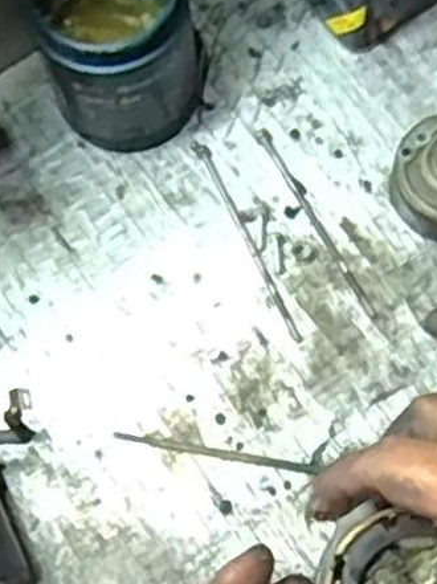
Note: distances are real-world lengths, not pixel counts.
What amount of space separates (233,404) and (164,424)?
1.71 inches

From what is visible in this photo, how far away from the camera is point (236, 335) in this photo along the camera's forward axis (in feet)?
1.960

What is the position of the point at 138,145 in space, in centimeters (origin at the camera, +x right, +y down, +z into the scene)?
(-5.0, -9.1, 63.9)

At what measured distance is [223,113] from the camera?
65.5 cm

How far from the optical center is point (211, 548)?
548mm

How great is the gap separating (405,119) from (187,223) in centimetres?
15.8

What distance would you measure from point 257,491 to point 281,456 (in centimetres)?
2.6

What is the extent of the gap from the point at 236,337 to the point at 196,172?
114 mm

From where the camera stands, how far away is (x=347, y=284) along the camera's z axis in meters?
0.608

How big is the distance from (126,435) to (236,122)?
8.57 inches

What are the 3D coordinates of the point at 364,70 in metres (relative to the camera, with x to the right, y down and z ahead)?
(0.097, -0.143, 0.660)

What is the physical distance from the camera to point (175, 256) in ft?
2.036

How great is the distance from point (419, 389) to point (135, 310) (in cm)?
18.3

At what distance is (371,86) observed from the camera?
656 millimetres

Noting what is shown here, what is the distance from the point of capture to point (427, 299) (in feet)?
1.967

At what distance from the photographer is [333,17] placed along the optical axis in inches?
25.66

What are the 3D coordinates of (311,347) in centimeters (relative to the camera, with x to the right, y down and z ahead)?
(5.8, 3.5, 59.4)

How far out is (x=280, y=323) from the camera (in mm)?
600
